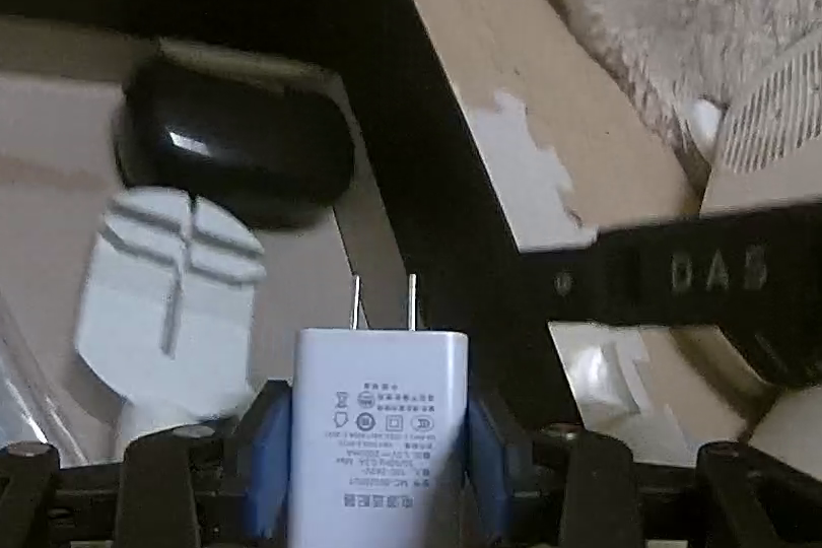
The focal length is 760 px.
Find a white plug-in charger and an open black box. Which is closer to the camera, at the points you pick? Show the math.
White plug-in charger: pixel (375, 397), depth ≈ 13.7 cm
Open black box: pixel (451, 119), depth ≈ 22.4 cm
Comparison: 13.7 < 22.4
Answer: white plug-in charger
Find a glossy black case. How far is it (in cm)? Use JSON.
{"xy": [229, 141], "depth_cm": 21.9}
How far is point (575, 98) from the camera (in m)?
0.43
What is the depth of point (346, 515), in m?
0.13
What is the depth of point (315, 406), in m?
0.14
